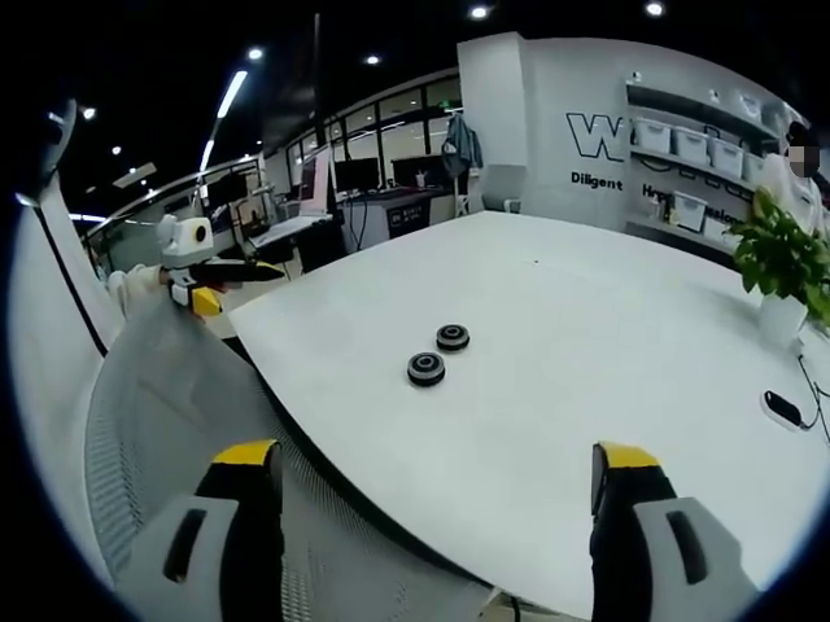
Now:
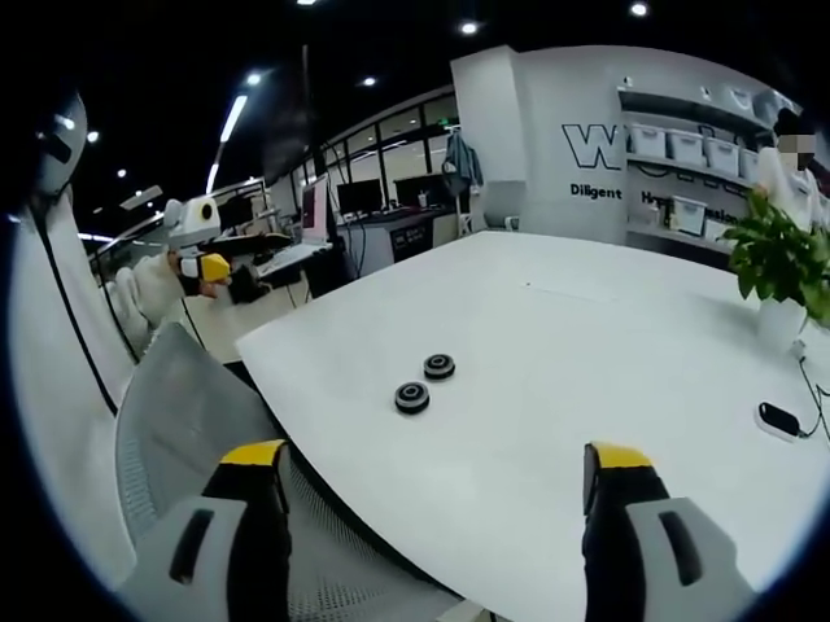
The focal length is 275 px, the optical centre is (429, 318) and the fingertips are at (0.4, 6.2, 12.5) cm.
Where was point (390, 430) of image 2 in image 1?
[401, 404]
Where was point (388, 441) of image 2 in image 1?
[400, 416]
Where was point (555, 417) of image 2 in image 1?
[571, 395]
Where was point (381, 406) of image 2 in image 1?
[393, 377]
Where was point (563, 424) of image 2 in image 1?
[575, 404]
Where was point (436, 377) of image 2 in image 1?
[450, 348]
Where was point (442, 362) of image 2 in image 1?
[457, 332]
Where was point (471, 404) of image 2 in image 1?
[485, 379]
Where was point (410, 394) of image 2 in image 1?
[424, 365]
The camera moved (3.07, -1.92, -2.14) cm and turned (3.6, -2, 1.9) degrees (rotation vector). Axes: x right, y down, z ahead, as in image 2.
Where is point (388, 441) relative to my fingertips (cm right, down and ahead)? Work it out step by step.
In image 1: (400, 416)
Lens distortion: too large to triangulate
Estimated depth: about 28.7 cm
Right of the camera: about -4.6 cm
Down from the camera: about 14.0 cm
From the fingertips = (right, down, depth) - fingertips = (-4.6, 14.0, 28.7) - (0.4, 6.2, 12.5) = (-5.0, 7.8, 16.2) cm
Between the fingers? no
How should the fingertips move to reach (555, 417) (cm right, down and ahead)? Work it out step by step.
In image 1: (571, 395)
Lens distortion: too large to triangulate
Estimated depth: about 27.9 cm
Right of the camera: about 14.6 cm
Down from the camera: about 11.5 cm
From the fingertips = (right, down, depth) - fingertips = (14.6, 11.5, 27.9) - (0.4, 6.2, 12.5) = (14.2, 5.3, 15.4) cm
Between the fingers? no
